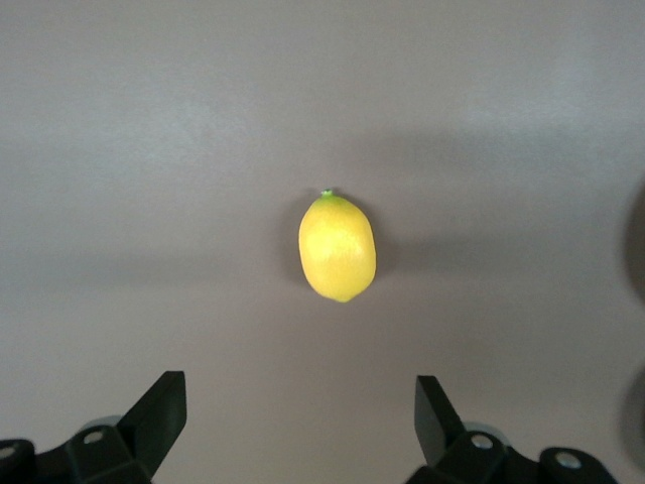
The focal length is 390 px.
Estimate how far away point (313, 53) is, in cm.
31.9
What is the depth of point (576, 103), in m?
0.332
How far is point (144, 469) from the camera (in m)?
0.088
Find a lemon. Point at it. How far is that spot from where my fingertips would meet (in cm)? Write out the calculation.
Where the fingertips would meet: pixel (301, 394), depth ~ 16.4 cm
Lemon: pixel (335, 237), depth ~ 29.9 cm
Ahead = object depth - fingertip depth = 29.9 - 16.4 = 13.5 cm
Right of the fingertips ~ 1.8 cm
Down from the fingertips ~ -6.9 cm
Distance = sqrt(ahead**2 + right**2 + down**2) = sqrt(13.5**2 + 1.8**2 + (-6.9)**2) = 15.3 cm
